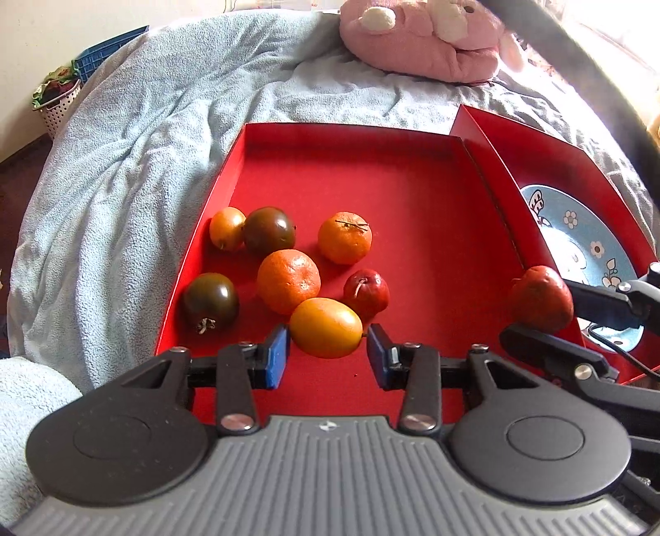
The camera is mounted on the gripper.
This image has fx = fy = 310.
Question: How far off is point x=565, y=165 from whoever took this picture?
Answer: 35.3 centimetres

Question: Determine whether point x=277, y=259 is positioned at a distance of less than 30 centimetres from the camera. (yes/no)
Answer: Yes

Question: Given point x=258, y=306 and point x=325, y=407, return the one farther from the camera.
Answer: Point x=258, y=306

